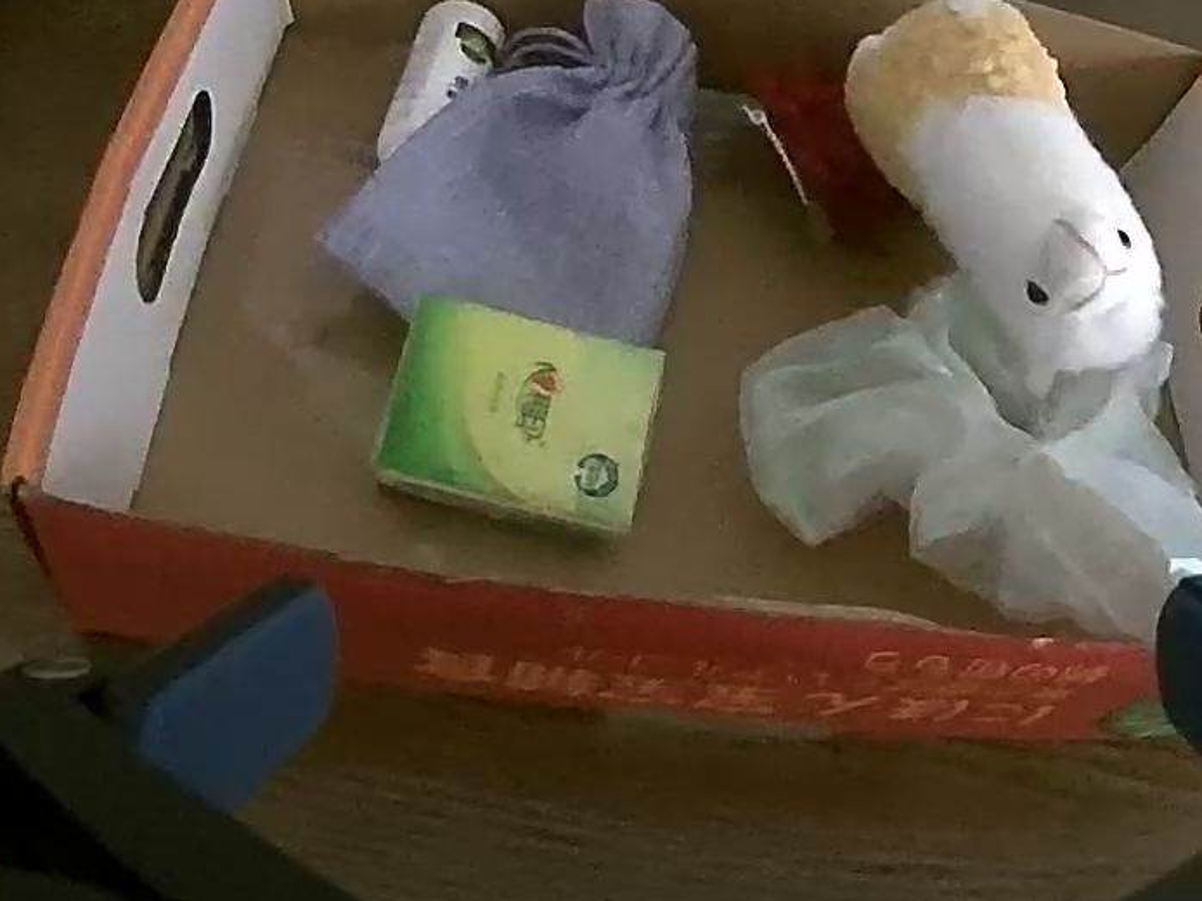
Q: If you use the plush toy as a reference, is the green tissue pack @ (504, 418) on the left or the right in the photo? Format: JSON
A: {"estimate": "left"}
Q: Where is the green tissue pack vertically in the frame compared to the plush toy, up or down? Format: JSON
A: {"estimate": "down"}
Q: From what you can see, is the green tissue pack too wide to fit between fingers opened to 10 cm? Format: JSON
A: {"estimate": false}
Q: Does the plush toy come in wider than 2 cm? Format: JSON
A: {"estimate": true}
